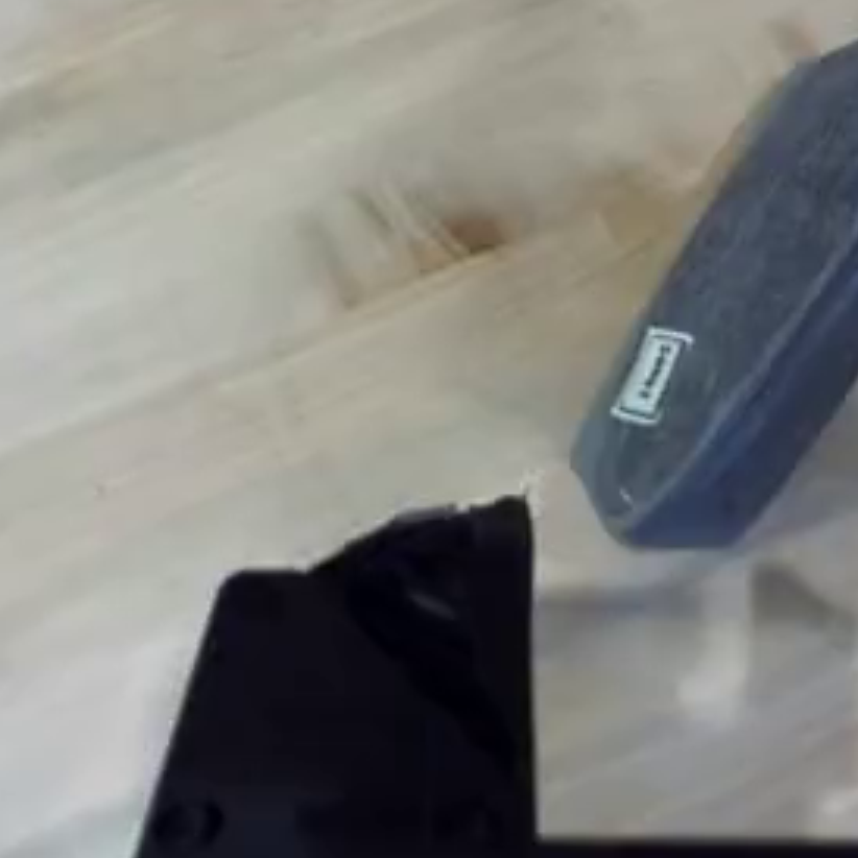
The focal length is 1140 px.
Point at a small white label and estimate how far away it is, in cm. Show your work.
Position in the image: (640, 405)
Opposite edges: (633, 421), (670, 331)
Apparent span = √((670 − 633)² + (421 − 331)²) = 97 px
Real span ≈ 3.6 cm
Distance from the camera = focal length × real span / apparent span = 1140 × 3.6 / 97 = 42.3 cm
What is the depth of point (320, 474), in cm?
44.6
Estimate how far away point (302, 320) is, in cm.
45.6
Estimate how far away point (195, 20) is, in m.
0.47
